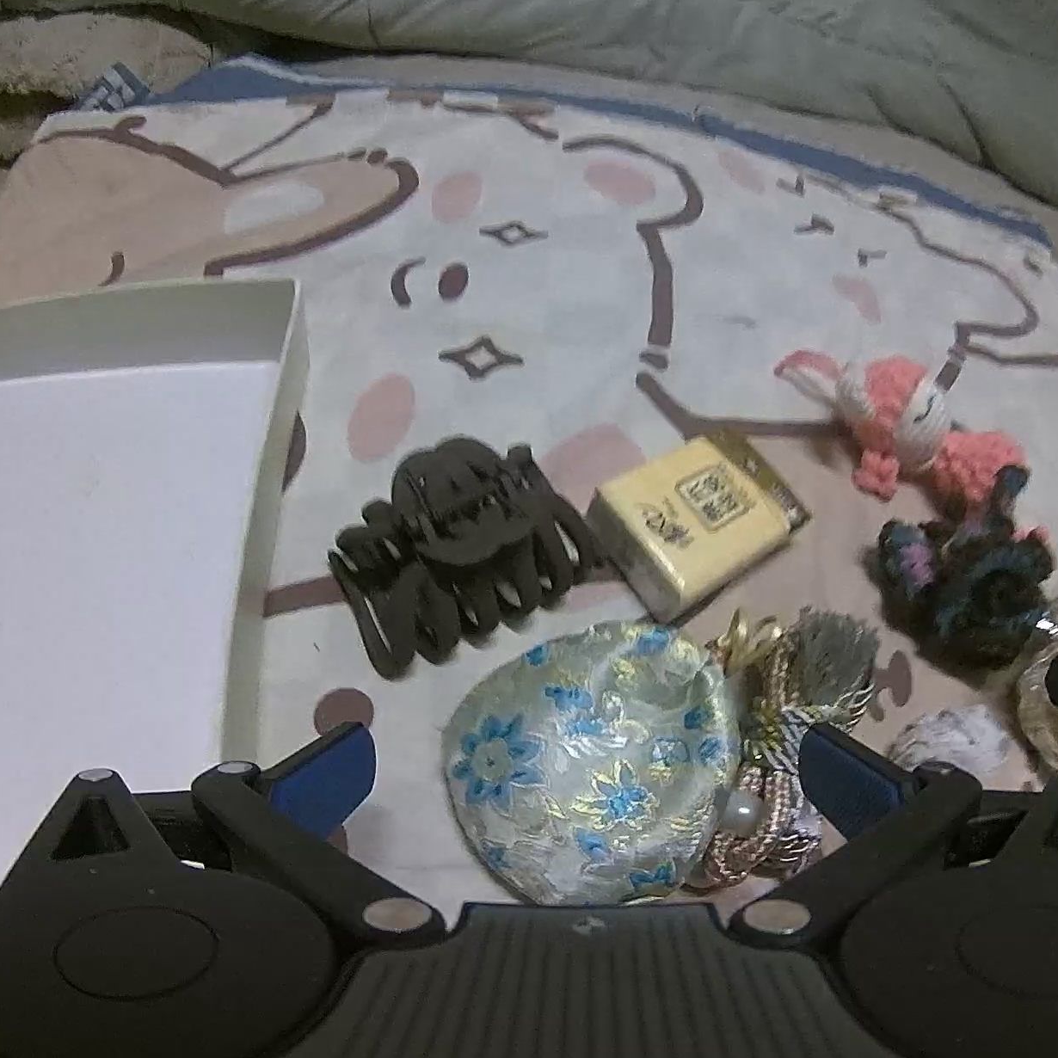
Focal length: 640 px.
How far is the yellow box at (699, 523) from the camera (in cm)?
24.1
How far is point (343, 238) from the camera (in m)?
0.30
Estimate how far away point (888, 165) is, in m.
0.48
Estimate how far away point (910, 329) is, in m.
0.36
